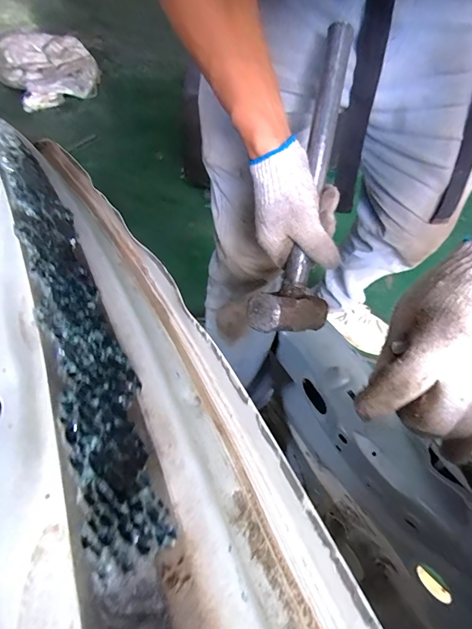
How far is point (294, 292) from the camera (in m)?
0.367
